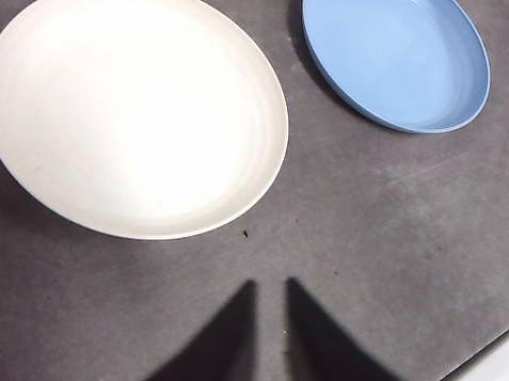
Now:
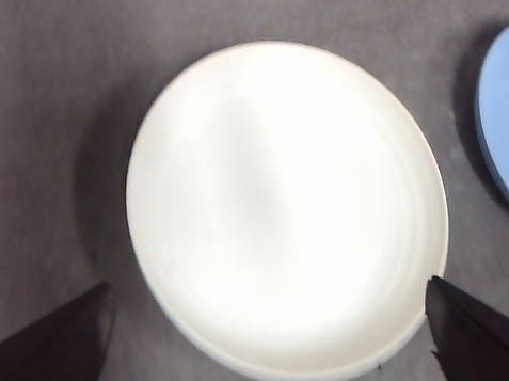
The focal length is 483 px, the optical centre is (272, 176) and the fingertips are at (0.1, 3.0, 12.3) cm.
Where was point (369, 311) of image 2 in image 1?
[233, 186]
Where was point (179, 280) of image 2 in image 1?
[49, 177]
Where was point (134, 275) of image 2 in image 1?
[4, 180]
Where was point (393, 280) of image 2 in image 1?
[249, 164]
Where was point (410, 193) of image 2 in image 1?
[255, 96]
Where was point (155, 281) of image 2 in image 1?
[24, 179]
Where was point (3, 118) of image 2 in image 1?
out of view
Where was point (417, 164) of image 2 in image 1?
[258, 74]
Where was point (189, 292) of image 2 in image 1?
[60, 189]
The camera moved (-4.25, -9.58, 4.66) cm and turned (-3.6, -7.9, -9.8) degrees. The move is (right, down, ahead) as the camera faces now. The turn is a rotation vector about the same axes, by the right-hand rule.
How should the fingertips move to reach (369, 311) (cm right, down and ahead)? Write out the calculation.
Same point in image 1: (233, 186)
Lens distortion: small
With the camera's turn undone = (233, 186) rotated by (3.6, 7.9, 9.8) degrees = (301, 155)
Shift in y = 155 - 311 = -156 px
Pixels from centre = 155 - 176 = -21 px
Depth = (focal length * move down - pixels from centre * move ahead) / shift = (483 * (-9.58) - (-21) * 4.66) / (-156) = (-4627.14 - (-97.86)) / (-156) = -4529.28 / (-156) = 29.0 cm
Right of the camera = (x - centre x) * depth / focal length = (369 - 272) * 29.0 / 483 = 5.8 cm
Down from the camera = (y - centre y) * depth / focal length = (311 - 176) * 29.0 / 483 = 8.1 cm
Offset = (right, down, depth) - fingertips = (5.8, 8.1, 29.0) - (0.1, 3.0, 12.3) = (5.7, 5.1, 16.7) cm
Would closing now pinch that exact spot? no
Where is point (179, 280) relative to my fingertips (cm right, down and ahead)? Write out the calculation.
Same point in image 1: (49, 177)
Lens distortion: small
With the camera's turn undone = (49, 177) rotated by (3.6, 7.9, 9.8) degrees = (130, 117)
Shift in y = 117 - 280 = -163 px
Pixels from centre = 117 - 176 = -59 px
Depth = (focal length * move down - pixels from centre * move ahead) / shift = (483 * (-9.58) - (-59) * 4.66) / (-163) = (-4627.14 - (-274.94)) / (-163) = -4352.2 / (-163) = 26.7 cm
Right of the camera = (x - centre x) * depth / focal length = (179 - 272) * 26.7 / 483 = -5.1 cm
Down from the camera = (y - centre y) * depth / focal length = (280 - 176) * 26.7 / 483 = 5.7 cm
Offset = (right, down, depth) - fingertips = (-5.1, 5.7, 26.7) - (0.1, 3.0, 12.3) = (-5.2, 2.7, 14.4) cm
Would closing now pinch that exact spot? no
